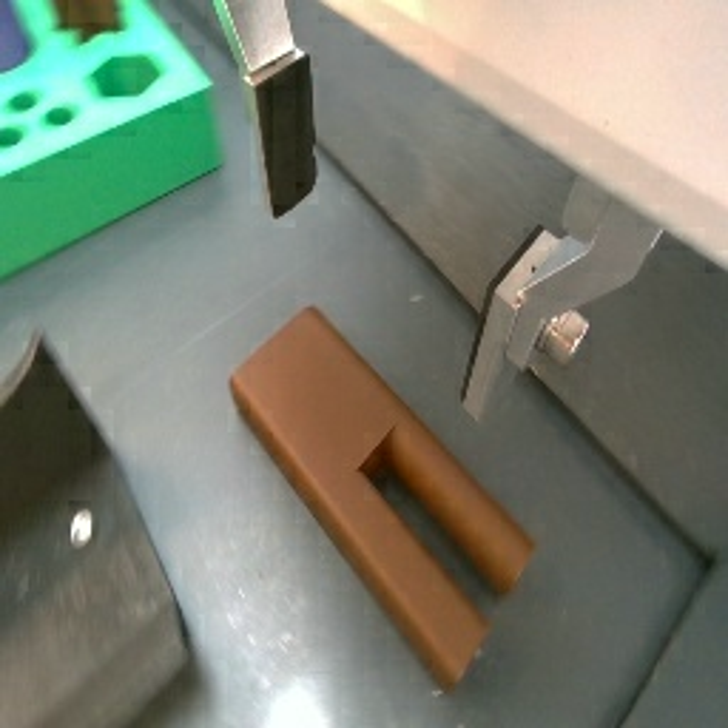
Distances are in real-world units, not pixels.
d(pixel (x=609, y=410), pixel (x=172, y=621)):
8.8 in
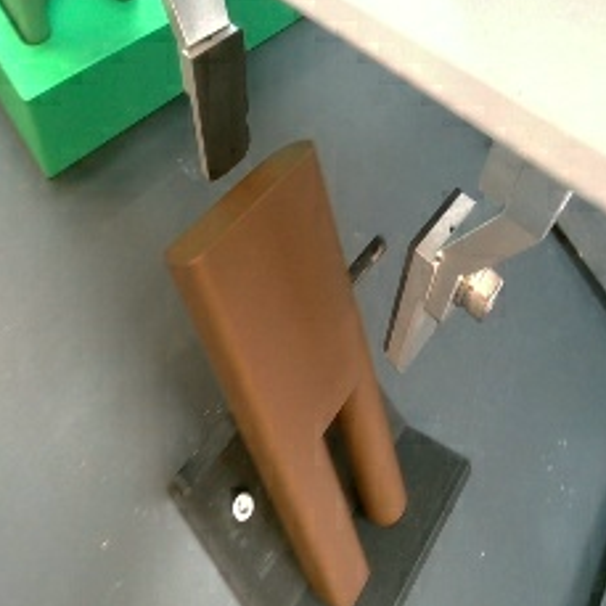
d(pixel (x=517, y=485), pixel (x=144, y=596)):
9.2 in
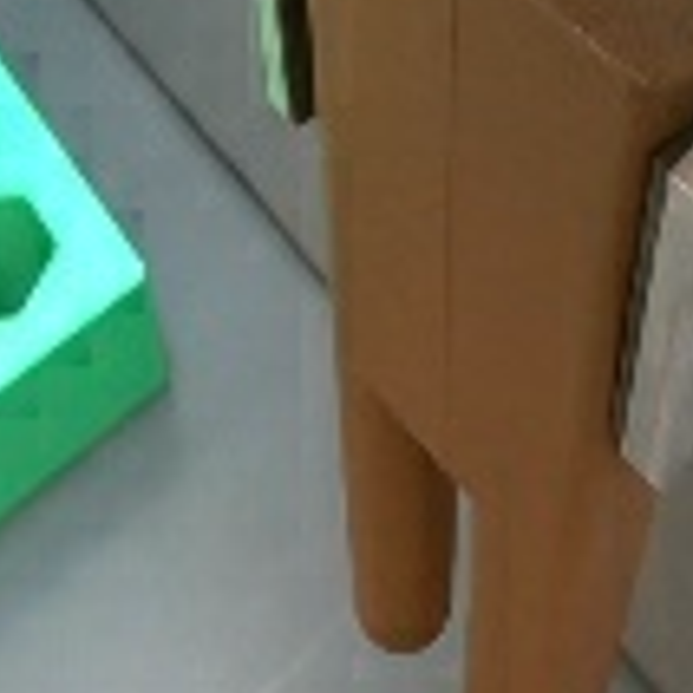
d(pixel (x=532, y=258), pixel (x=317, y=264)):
12.5 in
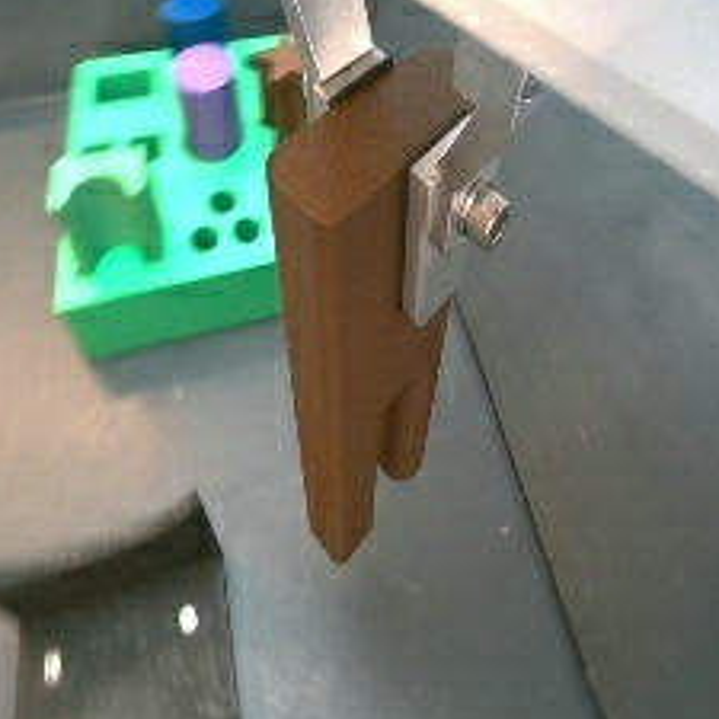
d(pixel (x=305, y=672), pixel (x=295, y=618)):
1.0 in
